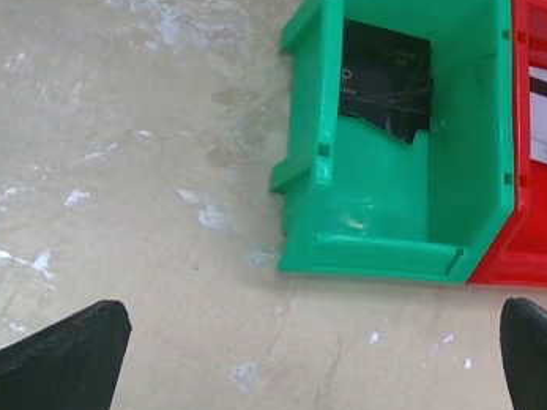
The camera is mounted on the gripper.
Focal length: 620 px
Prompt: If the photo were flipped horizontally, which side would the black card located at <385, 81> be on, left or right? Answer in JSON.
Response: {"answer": "left"}

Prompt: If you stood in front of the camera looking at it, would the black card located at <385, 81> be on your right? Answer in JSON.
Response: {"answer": "no"}

